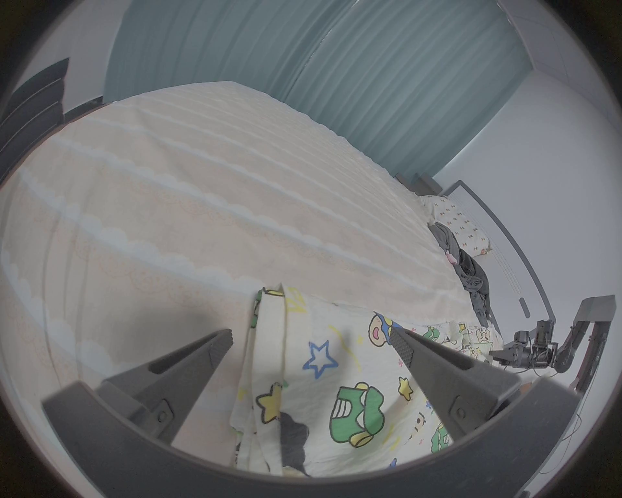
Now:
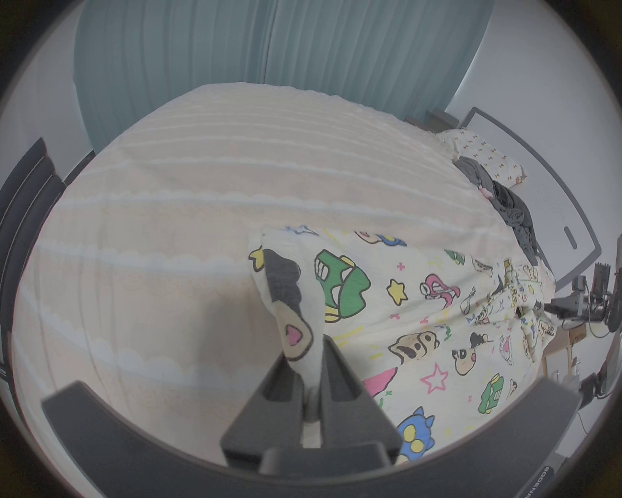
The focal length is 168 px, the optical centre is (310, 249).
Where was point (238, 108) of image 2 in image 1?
[257, 119]
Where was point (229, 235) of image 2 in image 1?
[230, 249]
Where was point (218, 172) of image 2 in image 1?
[228, 179]
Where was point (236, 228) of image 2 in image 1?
[238, 243]
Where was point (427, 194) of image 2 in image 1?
[403, 252]
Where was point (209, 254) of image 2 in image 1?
[206, 263]
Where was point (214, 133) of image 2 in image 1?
[231, 135]
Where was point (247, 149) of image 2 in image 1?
[259, 165]
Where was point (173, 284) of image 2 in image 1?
[161, 284]
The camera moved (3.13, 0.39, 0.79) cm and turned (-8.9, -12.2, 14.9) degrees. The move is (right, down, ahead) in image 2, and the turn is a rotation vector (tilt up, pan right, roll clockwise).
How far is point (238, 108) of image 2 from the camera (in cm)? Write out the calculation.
Match in image 1: (257, 119)
Lens distortion: too large to triangulate
Depth ≈ 34.4 cm
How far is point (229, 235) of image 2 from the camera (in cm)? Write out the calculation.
Match in image 1: (230, 249)
Lens distortion: small
Without the rotation = (230, 249) rotated by (8.9, 12.2, -14.9) degrees = (269, 239)
Disparity in x = 269 - 229 = 40 px
Pixels from centre = 269 - 310 = -41 px
Depth = (focal length · move right - pixels from centre · move ahead) / disparity = (168 · 3.13 - (-41) · 0.79) / 40 = (525.84 - (-32.39)) / 40 = 558.23 / 40 = 14.0 cm
